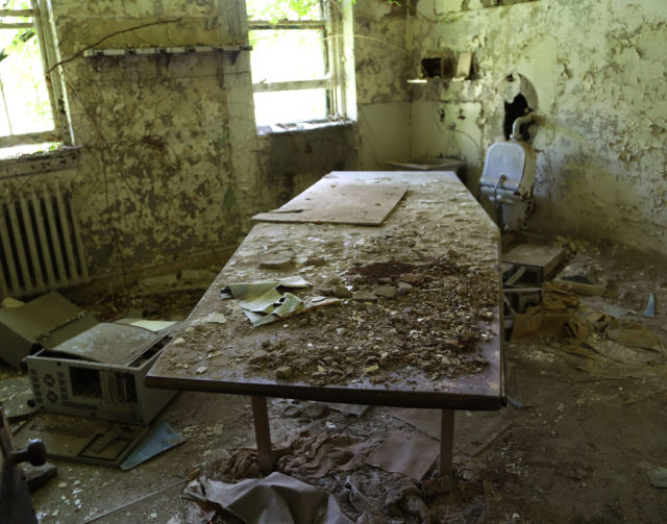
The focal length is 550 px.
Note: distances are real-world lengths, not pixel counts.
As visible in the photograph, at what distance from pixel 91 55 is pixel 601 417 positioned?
12.2ft

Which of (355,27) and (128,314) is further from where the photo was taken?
(355,27)

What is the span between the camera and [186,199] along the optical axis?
4371 mm

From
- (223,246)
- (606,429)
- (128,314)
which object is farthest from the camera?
(223,246)

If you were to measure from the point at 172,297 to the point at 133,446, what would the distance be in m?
1.92

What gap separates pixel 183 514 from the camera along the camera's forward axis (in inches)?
78.9

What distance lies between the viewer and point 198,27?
4121mm

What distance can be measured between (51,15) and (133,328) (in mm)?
2331

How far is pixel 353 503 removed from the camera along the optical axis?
1921 millimetres

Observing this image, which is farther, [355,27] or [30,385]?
[355,27]

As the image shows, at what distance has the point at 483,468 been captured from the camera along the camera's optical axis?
217 centimetres

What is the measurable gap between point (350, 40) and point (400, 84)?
66 cm

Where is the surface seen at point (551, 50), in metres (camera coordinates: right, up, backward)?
(1.55, 1.50, -3.87)

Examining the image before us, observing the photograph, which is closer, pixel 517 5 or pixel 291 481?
pixel 291 481

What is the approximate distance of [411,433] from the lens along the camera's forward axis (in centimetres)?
237

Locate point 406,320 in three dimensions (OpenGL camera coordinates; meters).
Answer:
(0.23, -0.18, -1.72)

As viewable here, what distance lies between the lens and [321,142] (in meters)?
4.92

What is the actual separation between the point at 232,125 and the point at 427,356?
341cm

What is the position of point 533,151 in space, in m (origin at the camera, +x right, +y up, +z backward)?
(1.41, 0.78, -3.86)

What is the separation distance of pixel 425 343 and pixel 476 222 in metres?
1.20

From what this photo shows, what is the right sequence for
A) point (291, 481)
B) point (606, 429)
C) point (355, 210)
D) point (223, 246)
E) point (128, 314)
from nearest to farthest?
point (291, 481) → point (606, 429) → point (355, 210) → point (128, 314) → point (223, 246)

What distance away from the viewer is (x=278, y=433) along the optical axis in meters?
2.43

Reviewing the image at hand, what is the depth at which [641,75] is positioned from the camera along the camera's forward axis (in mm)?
3371
